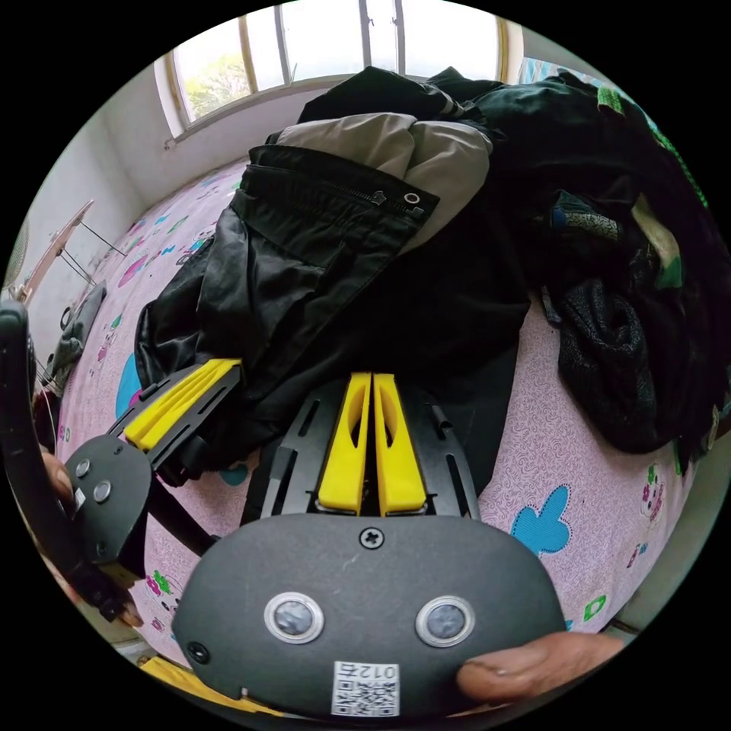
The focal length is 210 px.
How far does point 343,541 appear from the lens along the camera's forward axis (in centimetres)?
4.2

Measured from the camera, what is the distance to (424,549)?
0.131 ft

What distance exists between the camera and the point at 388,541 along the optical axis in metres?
0.042
